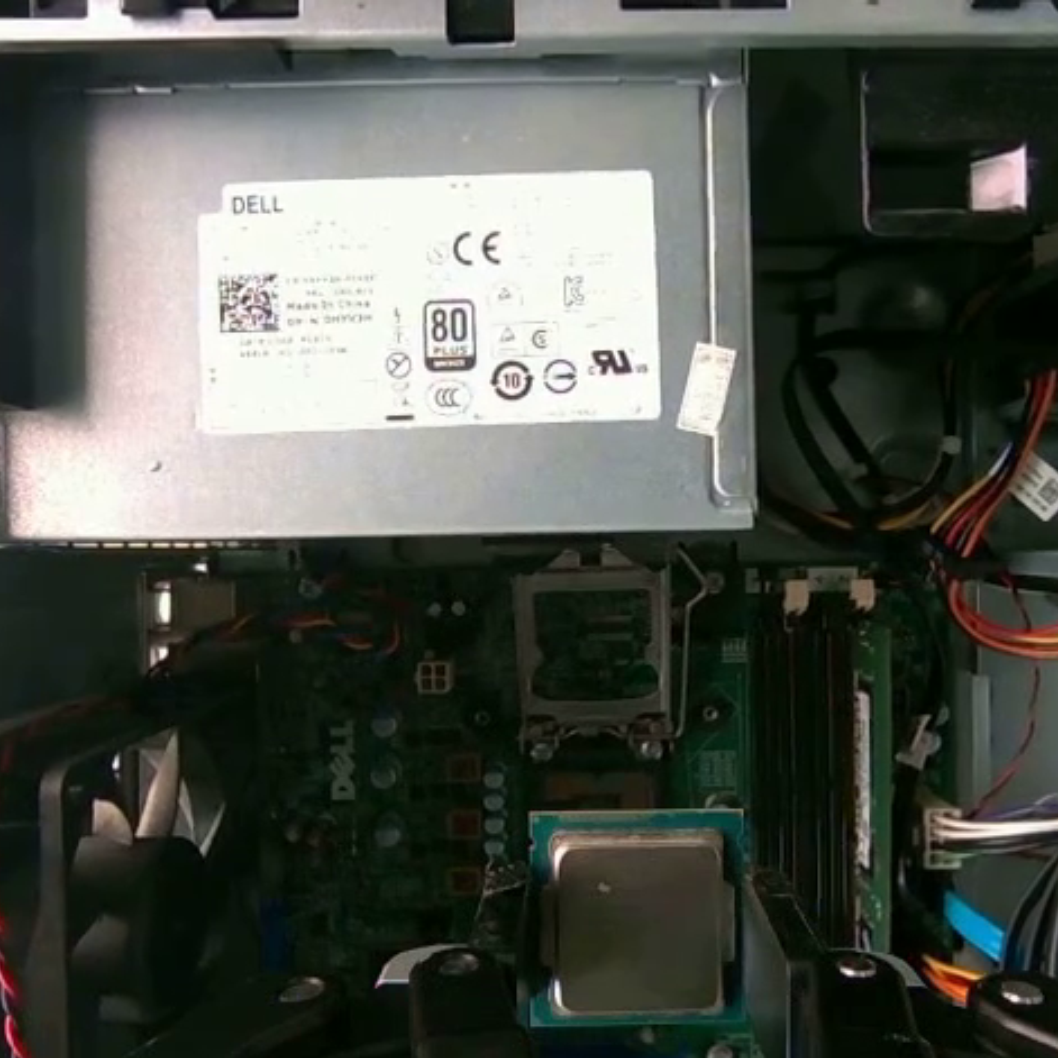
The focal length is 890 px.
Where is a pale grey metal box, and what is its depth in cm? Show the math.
Pixel: (111, 459)
Endpoints: (34, 304), (748, 290)
Apparent span = √((748 − 34)² + (304 − 290)²) = 714 px
Real span ≈ 12.2 cm
Distance = focal length × real span ÷ apparent span = 890 × 12.2 ÷ 714 = 15.2 cm
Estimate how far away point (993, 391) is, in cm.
29.1
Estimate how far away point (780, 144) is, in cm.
19.9
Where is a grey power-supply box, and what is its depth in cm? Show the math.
Pixel: (391, 297)
Endpoints: (32, 304), (748, 290)
Apparent span = √((748 − 32)² + (304 − 290)²) = 716 px
Real span ≈ 12.2 cm
Distance = focal length × real span ÷ apparent span = 890 × 12.2 ÷ 716 = 15.2 cm
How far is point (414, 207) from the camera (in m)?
0.151
